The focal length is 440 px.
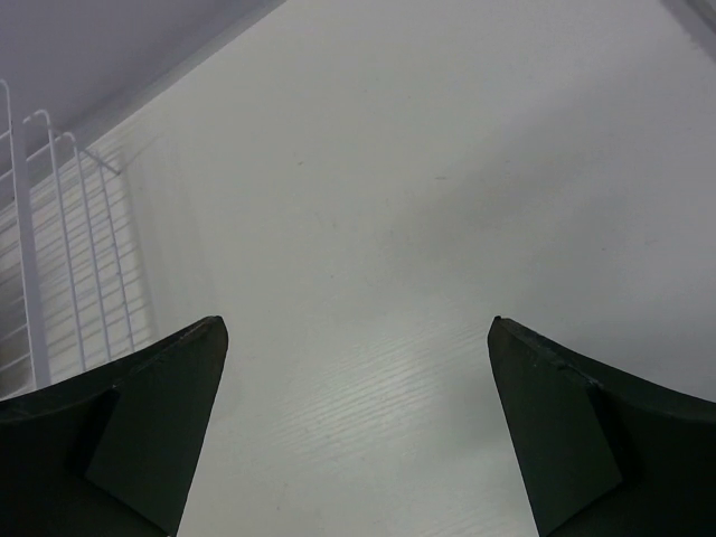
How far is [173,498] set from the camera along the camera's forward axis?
0.109 m

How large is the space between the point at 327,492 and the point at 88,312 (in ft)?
0.946

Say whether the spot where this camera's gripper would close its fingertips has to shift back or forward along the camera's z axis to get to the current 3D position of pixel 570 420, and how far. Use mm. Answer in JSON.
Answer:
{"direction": "back", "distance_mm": 57}

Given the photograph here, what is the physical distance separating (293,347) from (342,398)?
0.055 metres

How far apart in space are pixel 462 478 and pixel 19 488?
25.9cm

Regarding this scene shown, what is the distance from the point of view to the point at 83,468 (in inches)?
2.92

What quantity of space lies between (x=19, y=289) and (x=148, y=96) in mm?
248

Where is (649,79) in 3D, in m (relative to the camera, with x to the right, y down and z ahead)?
(0.190, -0.120, 0.281)

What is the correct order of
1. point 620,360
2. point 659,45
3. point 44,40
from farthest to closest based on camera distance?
point 44,40, point 659,45, point 620,360

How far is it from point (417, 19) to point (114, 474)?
37.4 cm

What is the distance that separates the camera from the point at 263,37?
1.357ft

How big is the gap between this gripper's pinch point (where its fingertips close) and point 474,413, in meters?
0.165

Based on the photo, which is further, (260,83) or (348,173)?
(260,83)

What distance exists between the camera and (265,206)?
1.209 ft

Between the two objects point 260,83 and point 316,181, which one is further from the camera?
point 260,83

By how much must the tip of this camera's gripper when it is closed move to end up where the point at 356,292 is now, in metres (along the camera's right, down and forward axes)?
(0.001, -0.002, 0.175)

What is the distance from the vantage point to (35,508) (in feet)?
0.215

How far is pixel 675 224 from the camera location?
0.847ft

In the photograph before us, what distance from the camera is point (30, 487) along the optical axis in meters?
0.063

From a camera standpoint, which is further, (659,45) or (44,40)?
(44,40)

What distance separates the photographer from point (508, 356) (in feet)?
0.424

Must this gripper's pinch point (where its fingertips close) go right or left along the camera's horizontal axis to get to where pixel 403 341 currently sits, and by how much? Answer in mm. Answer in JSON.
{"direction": "right", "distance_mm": 34}

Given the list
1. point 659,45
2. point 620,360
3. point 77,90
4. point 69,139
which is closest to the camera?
point 620,360

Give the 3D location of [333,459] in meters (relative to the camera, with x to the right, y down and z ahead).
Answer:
(-0.014, 0.133, 0.303)

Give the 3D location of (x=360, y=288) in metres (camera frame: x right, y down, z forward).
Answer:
(0.005, 0.016, 0.324)

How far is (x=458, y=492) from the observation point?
27.0 centimetres

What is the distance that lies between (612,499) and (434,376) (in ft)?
0.712
